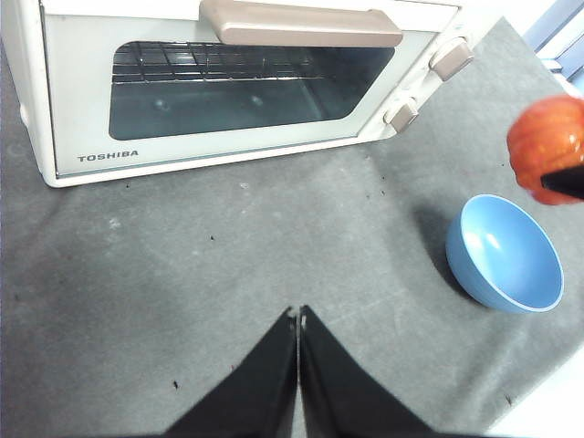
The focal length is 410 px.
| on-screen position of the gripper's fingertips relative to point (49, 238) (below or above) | Below |
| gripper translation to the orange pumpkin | Right 17.6 cm; up 2.3 cm; forward 18.4 cm |
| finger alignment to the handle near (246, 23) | Left 2.8 cm; up 9.2 cm |
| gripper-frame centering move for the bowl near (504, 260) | Right 24.5 cm; down 14.8 cm |
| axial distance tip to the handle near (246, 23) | 12.9 cm |
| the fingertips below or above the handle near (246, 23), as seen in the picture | Below |
